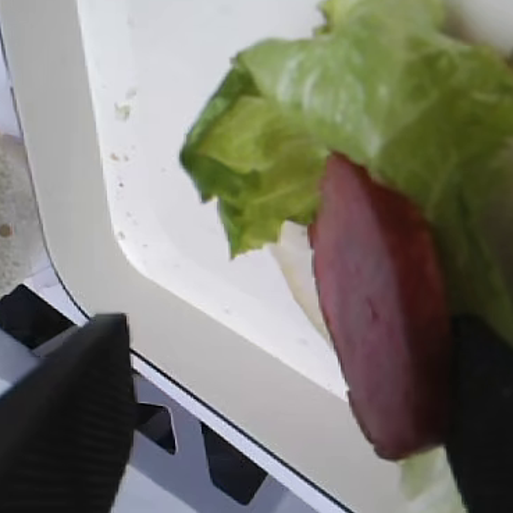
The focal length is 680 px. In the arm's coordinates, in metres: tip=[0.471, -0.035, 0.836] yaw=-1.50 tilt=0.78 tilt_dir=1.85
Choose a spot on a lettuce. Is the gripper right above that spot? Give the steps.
Lettuce: pixel (419, 104)
Spot straight below the gripper: (333, 332)
Error right in the image ≈ 0.005 m
Error up in the image ≈ 0.044 m
Image right, in the arm's axes = (cos(yaw), sin(yaw)) = (cos(-1.50), sin(-1.50)) = (0.071, -0.997)
Image up, in the arm's axes = (-sin(yaw), cos(yaw)) = (0.997, 0.071)
Move = error right · image right + error up · image up = 0.005 · (0.071, -0.997) + 0.044 · (0.997, 0.071) = (0.044, -0.002) m
Target = tip + move = (0.471, -0.035) + (0.044, -0.002) = (0.515, -0.037) m
Length of the move = √(0.044² + (-0.002)²) = 0.044 m
Lined up (within 0.02 m)? 0.044 ≥ 0.02, so no
